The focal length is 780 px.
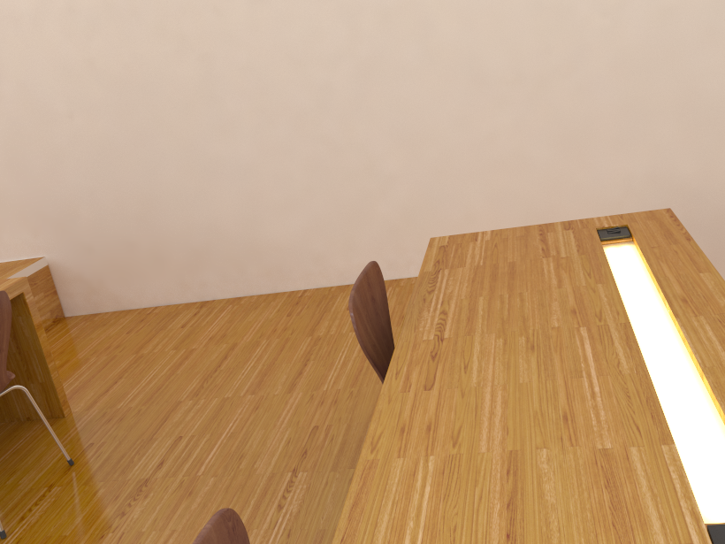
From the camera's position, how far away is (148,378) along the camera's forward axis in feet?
11.4

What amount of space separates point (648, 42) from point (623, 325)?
7.73ft

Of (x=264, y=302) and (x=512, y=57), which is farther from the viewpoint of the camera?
(x=264, y=302)

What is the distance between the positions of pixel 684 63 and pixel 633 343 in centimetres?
246

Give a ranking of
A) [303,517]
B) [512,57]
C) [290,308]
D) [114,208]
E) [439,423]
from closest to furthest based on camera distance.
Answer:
1. [439,423]
2. [303,517]
3. [512,57]
4. [290,308]
5. [114,208]

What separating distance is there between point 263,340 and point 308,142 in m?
1.06

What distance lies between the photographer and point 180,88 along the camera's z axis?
404 centimetres

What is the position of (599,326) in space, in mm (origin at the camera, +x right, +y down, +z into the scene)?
(514, 119, 1695)

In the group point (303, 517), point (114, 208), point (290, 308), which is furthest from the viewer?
point (114, 208)

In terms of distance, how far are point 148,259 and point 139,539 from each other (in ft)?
7.59

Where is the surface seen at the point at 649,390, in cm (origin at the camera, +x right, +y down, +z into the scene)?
(52, 21, 140)

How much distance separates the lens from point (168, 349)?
3.78 metres

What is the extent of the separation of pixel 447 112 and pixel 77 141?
1.99m

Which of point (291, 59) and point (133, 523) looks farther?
point (291, 59)

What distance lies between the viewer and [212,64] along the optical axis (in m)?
3.97

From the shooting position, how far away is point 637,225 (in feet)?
7.63

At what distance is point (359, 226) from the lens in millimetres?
4118

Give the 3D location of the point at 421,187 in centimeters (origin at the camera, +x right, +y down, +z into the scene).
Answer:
(30, -43, 399)

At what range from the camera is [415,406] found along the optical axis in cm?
150

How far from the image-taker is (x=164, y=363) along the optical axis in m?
3.61

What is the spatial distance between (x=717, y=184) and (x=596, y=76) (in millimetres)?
784

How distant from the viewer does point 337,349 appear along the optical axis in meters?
3.40

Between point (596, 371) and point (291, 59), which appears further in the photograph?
point (291, 59)
